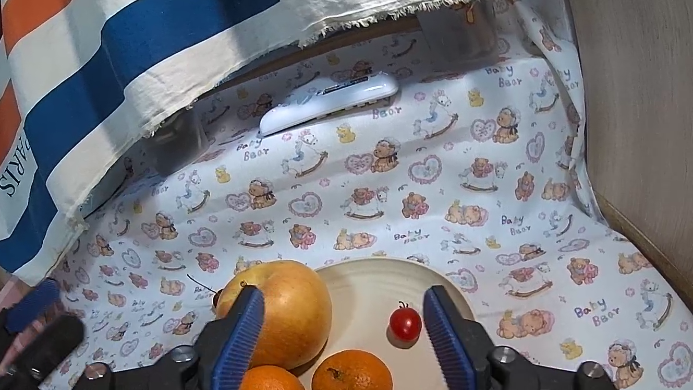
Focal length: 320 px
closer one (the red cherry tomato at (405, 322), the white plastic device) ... The red cherry tomato.
